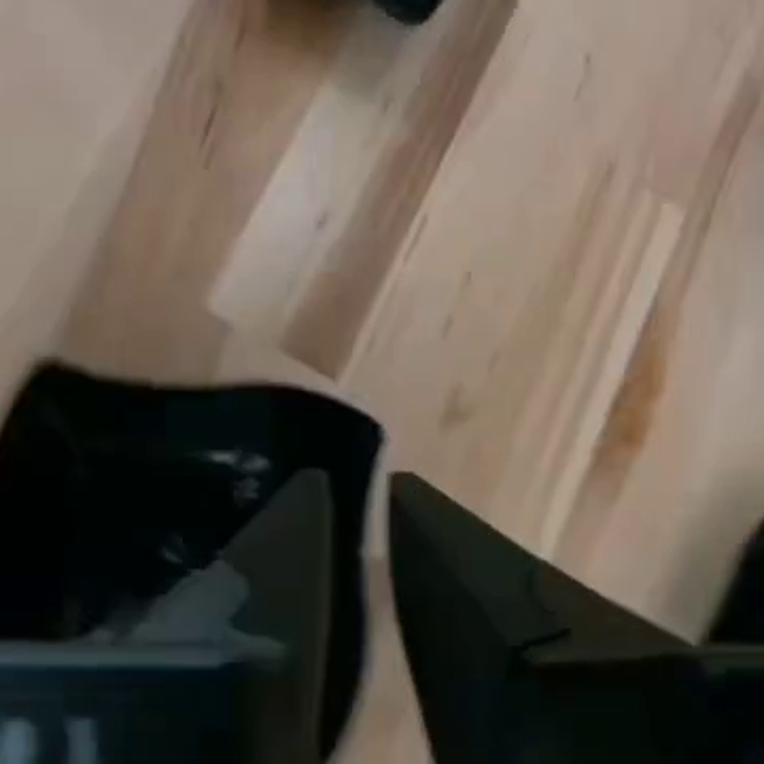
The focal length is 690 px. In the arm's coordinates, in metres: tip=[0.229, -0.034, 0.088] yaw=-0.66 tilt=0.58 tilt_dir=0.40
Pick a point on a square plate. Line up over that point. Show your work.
Square plate: pixel (162, 499)
Going straight down, the gripper lands at: (248, 500)
Offset right in the image ≈ -0.024 m
Offset up in the image ≈ 0.000 m
Image right, in the arm's axes = (cos(yaw), sin(yaw)) = (cos(-0.66), sin(-0.66)) = (0.790, -0.613)
Image up, in the arm's axes = (-sin(yaw), cos(yaw)) = (0.613, 0.790)
Move = offset right × image right + offset up × image up = -0.024 × (0.790, -0.613) + 0.000 × (0.613, 0.790) = (-0.019, 0.015) m
New position = tip + move = (0.229, -0.034) + (-0.019, 0.015) = (0.210, -0.019) m
Distance to move = √((-0.019)² + 0.015²) = 0.024 m
Already lined up (within 0.02 m)? 0.024 ≥ 0.02, so no
